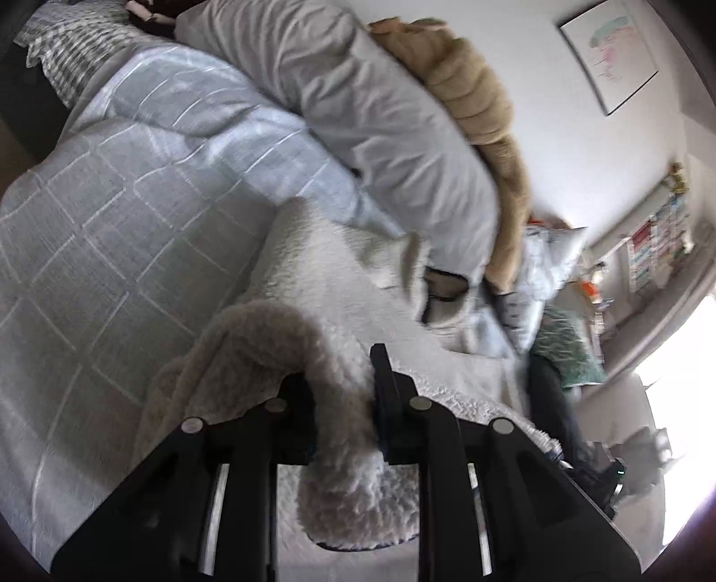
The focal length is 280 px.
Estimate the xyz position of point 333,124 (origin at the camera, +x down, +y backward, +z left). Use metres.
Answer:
(-0.262, -0.398, 0.023)

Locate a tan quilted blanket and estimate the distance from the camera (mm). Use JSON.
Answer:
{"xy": [470, 90], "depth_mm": 387}

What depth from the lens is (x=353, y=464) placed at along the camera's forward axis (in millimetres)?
74

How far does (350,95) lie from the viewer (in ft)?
1.191

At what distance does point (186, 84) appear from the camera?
25.2cm

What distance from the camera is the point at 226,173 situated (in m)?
0.281

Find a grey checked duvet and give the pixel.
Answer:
[90, 250]

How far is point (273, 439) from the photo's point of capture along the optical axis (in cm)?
6.7

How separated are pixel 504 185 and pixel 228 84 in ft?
1.863

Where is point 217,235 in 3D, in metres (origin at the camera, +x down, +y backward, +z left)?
(-0.045, -0.233, 0.121)

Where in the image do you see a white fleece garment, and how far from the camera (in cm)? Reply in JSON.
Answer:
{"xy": [339, 278], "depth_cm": 26.2}

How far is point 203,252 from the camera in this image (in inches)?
8.40

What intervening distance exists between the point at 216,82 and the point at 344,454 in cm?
45.7

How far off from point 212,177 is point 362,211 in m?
0.220

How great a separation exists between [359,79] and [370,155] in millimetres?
136

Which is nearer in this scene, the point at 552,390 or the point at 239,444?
the point at 239,444

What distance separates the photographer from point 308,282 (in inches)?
8.80

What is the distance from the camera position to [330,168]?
394 mm

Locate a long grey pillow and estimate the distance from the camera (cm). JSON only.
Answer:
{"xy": [371, 117], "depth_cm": 38.1}

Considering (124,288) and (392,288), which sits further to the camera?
(392,288)

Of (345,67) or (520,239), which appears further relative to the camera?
(520,239)
